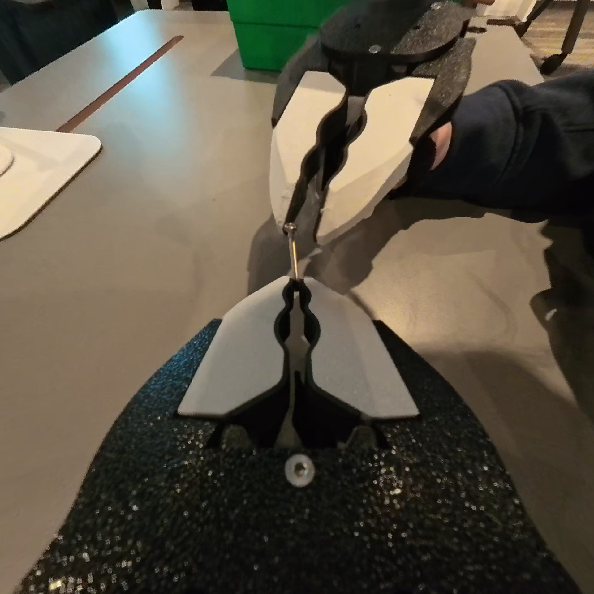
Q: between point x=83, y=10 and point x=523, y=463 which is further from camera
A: point x=83, y=10
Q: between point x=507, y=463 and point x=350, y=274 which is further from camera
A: point x=350, y=274
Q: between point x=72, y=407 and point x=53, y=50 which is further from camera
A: point x=53, y=50
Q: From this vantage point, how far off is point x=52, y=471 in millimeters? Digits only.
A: 132
